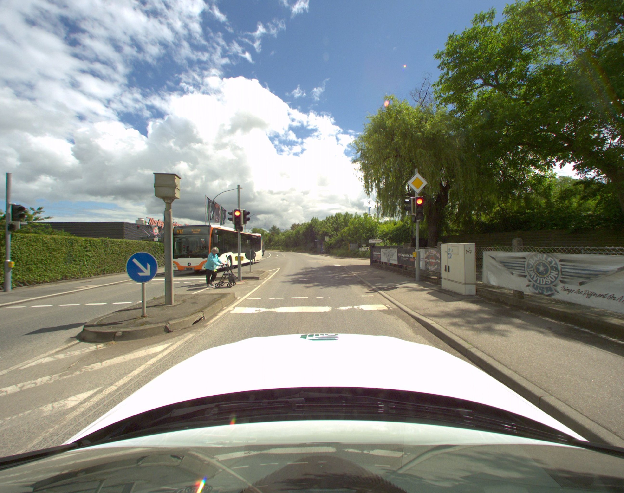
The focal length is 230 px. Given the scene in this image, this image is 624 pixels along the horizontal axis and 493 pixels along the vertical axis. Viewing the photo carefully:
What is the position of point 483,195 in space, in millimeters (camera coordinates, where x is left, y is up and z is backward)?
(-10228, 2984, -14295)

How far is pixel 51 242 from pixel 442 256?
15469 millimetres

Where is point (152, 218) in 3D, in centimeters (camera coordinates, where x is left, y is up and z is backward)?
(2034, 321, -2896)

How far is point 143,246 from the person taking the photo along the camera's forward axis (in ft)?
51.4

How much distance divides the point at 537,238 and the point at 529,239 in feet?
1.48

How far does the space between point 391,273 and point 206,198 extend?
2549 centimetres

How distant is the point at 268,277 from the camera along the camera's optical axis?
11.8 meters

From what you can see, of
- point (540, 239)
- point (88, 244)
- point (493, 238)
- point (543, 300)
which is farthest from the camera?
point (493, 238)

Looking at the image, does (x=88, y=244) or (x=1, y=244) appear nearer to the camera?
(x=1, y=244)

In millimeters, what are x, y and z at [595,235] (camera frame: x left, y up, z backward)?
(-13950, 469, -11674)

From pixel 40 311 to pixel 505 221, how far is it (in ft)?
80.0

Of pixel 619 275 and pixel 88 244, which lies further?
pixel 88 244

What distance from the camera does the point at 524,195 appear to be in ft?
58.2

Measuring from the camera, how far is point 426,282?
8.41 m

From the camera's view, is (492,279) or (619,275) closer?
(619,275)

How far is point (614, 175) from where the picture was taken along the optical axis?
34.3ft

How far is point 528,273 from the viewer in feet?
15.4

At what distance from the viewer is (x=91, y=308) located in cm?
622

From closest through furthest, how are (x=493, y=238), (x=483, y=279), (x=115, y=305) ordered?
(x=483, y=279), (x=115, y=305), (x=493, y=238)

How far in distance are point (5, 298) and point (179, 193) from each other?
7.28 meters

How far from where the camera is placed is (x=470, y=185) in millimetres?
12463

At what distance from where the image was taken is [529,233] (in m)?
14.4

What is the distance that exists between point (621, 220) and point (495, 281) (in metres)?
11.3
